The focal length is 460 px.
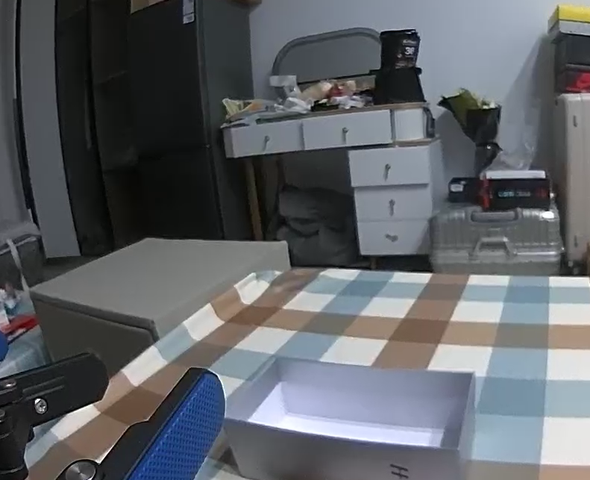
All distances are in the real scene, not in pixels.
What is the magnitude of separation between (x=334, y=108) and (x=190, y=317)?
147.6 centimetres

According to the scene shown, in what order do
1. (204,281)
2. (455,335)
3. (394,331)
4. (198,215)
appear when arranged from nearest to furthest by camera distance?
(455,335)
(394,331)
(204,281)
(198,215)

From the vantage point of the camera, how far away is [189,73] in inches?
82.30

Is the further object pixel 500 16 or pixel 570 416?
pixel 500 16

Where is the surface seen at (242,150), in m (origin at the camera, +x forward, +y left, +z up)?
(2.119, 0.254, 0.410)

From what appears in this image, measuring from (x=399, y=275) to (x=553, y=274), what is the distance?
3.262 feet

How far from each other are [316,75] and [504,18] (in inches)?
38.78

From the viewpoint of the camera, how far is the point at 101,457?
392 millimetres

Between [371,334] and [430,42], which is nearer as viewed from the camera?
[371,334]

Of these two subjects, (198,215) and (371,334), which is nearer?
(371,334)

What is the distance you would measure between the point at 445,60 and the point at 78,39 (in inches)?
87.16

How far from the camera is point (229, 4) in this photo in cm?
221.5

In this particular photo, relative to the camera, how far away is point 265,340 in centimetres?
60.0

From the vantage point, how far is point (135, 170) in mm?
2513

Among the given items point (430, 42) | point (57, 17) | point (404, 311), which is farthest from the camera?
point (57, 17)

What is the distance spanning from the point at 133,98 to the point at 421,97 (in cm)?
150.8

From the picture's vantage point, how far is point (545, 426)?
0.33 meters

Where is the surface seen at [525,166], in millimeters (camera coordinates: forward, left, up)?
(1678, -922, 303)

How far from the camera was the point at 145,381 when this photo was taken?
1.735 ft

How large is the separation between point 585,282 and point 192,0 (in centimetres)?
208.9

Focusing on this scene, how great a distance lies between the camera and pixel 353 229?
2.17m

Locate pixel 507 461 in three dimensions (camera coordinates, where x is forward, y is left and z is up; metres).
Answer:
(0.304, -0.157, -0.178)

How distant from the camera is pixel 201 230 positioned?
2.31 m
